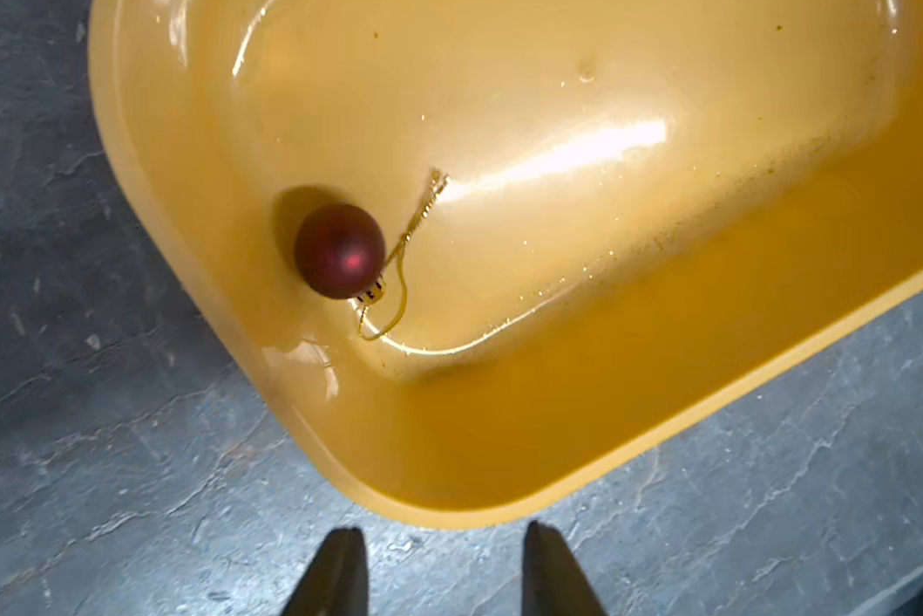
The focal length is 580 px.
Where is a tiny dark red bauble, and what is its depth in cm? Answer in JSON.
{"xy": [338, 240], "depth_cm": 17.2}
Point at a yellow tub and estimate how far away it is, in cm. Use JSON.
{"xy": [710, 22], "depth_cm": 19.9}
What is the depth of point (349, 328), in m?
0.193
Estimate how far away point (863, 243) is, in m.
0.186
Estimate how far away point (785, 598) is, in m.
0.258
